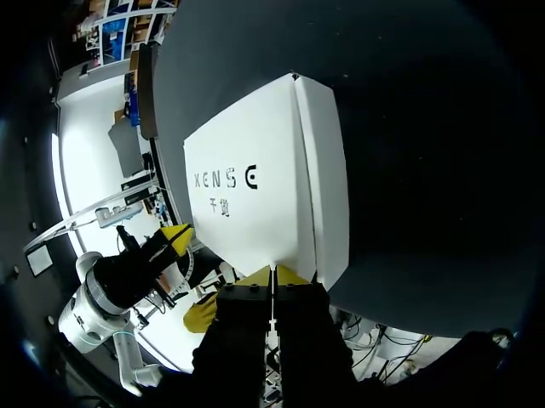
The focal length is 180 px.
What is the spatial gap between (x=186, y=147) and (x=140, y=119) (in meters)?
1.660

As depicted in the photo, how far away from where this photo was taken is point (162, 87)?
397 mm

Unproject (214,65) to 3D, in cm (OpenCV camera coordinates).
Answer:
(-8.0, -18.5, 17.4)

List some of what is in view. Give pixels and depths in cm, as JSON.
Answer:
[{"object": "box", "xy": [255, 186], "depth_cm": 10.9}]

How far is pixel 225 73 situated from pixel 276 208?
0.181 metres

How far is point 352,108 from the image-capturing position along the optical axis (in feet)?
0.302

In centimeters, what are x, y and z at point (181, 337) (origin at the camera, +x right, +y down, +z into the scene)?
(-183.0, 262.2, 245.7)

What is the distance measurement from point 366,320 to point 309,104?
112.7cm

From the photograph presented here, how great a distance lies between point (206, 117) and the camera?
0.747ft

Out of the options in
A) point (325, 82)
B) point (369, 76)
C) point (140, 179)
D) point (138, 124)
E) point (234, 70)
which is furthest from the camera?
point (138, 124)

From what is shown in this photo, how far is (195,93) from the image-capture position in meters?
0.235

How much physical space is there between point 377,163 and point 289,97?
64mm

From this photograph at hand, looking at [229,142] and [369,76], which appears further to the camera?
[229,142]

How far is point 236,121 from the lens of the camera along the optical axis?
0.358 feet

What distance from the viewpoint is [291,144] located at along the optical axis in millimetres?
86

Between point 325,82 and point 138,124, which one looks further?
point 138,124

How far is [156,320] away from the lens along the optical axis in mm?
2253

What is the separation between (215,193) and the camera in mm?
152
